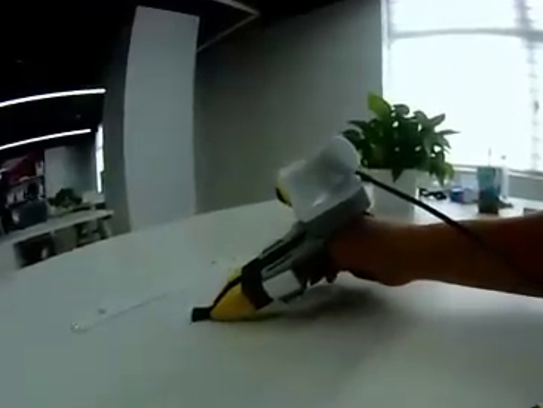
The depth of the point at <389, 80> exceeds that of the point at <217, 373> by 83.7 inches.
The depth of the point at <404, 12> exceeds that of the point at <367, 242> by 76.3 inches.
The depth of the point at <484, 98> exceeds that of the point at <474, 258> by 64.4 inches.
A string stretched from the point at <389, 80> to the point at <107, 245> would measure 93.0 inches.
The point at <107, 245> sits 29.4 inches from the camera.
